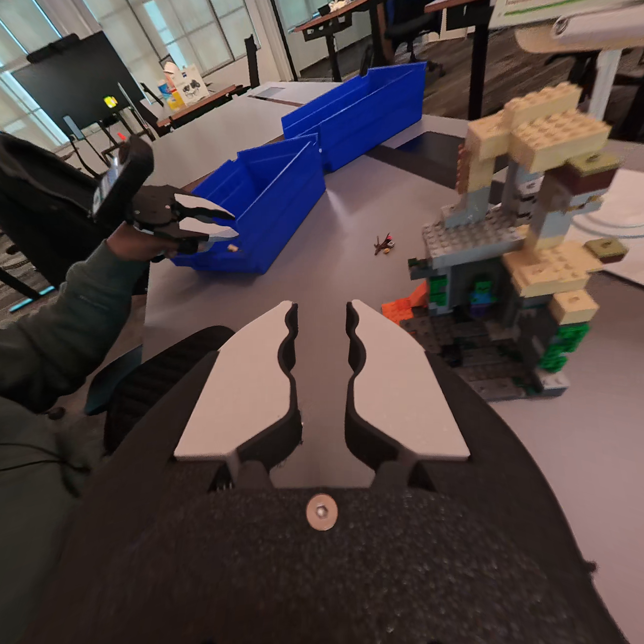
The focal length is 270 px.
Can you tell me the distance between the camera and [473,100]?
2026mm

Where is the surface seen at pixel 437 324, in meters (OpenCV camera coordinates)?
(0.121, 0.003, 0.282)

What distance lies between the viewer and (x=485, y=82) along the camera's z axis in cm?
267.1

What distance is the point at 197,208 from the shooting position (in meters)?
0.422

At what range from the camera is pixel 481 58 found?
1.835m

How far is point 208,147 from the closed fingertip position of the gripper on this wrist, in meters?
1.095

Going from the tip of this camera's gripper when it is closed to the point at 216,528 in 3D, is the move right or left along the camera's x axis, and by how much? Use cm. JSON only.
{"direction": "left", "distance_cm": 1.9}

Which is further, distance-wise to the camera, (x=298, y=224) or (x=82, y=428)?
(x=298, y=224)

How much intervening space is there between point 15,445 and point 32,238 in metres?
1.177

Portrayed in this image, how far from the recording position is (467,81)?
283.7 centimetres

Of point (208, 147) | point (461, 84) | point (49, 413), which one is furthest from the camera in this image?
point (461, 84)

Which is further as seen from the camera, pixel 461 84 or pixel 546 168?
pixel 461 84

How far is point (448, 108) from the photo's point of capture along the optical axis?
253.4cm

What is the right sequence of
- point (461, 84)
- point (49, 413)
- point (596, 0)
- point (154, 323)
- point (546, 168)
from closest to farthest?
point (546, 168), point (596, 0), point (154, 323), point (49, 413), point (461, 84)

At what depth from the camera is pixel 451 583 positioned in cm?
4.1

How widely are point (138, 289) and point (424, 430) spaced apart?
1.453m

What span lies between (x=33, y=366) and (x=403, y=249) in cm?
54.6

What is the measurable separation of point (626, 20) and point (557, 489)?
1.137ft

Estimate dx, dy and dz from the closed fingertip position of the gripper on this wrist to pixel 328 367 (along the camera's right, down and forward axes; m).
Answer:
(0.007, 0.059, 0.154)

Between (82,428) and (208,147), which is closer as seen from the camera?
(82,428)

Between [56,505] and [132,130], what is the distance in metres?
5.777

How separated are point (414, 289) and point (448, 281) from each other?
0.250 feet

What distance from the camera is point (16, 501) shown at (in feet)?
0.745

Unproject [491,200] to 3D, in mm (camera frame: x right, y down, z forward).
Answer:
(243, -174, 387)

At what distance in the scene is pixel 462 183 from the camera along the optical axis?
0.680 ft

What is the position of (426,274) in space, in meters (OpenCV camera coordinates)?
(0.096, -0.044, 0.249)

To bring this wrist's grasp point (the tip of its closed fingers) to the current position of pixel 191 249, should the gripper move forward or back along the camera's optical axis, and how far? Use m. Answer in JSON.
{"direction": "forward", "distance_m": 0.268}
